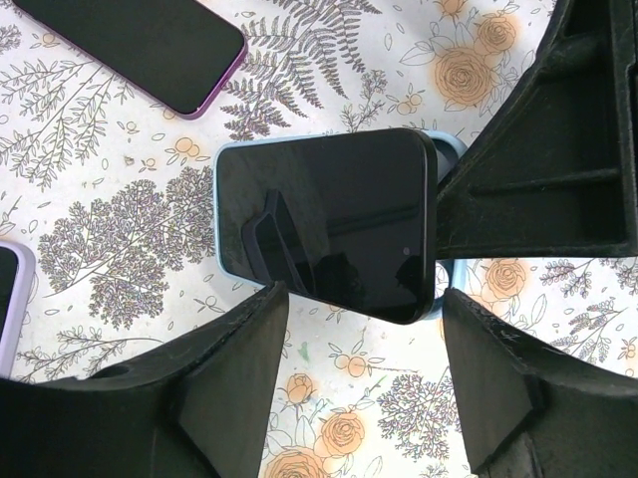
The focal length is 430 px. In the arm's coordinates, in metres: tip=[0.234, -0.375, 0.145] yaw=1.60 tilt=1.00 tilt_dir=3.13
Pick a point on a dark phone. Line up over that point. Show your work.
Dark phone: at (351, 179)
Where the gripper would land: (359, 297)
Error right in the image ≈ -0.004 m
Error up in the image ≈ 0.044 m
Image right, in the arm's axes = (cos(yaw), sin(yaw)) = (cos(1.60), sin(1.60)) = (-0.029, 1.000)
Image up, in the arm's axes = (-sin(yaw), cos(yaw)) = (-1.000, -0.029)
Move = error right × image right + error up × image up = -0.004 × (-0.029, 1.000) + 0.044 × (-1.000, -0.029) = (-0.044, -0.005) m
New position = tip + move = (0.234, -0.375) + (-0.044, -0.005) = (0.190, -0.380) m
Length of the move = √((-0.044)² + (-0.005)²) = 0.044 m
Lined up before the move (within 0.02 m)? 0.044 ≥ 0.02, so no
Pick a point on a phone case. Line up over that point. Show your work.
Phone case: at (5, 358)
Where the gripper would land: (359, 297)
Error right in the image ≈ -0.210 m
Error up in the image ≈ -0.037 m
Image right, in the arm's axes = (cos(yaw), sin(yaw)) = (cos(1.60), sin(1.60)) = (-0.029, 1.000)
Image up, in the arm's axes = (-sin(yaw), cos(yaw)) = (-1.000, -0.029)
Move = error right × image right + error up × image up = -0.210 × (-0.029, 1.000) + (-0.037) × (-1.000, -0.029) = (0.043, -0.209) m
New position = tip + move = (0.234, -0.375) + (0.043, -0.209) = (0.277, -0.584) m
Length of the move = √(0.043² + (-0.209)²) = 0.213 m
Lined up before the move (within 0.02 m)? 0.213 ≥ 0.02, so no
